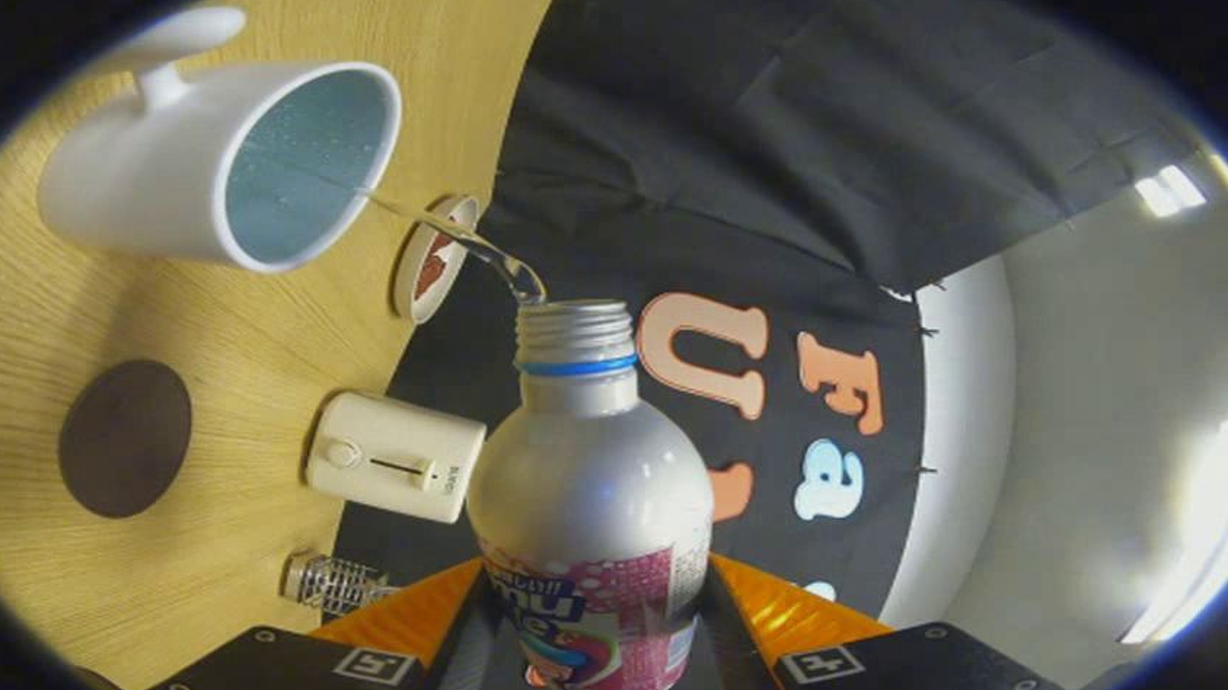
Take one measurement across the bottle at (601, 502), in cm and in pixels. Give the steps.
Physical size ≈ 6.1 cm
Edge pixels: (468, 502), (711, 502)
Size in the image = 711 - 468 = 243 px
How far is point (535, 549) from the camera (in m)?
0.105
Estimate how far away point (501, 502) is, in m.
0.109
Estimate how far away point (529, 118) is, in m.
0.743
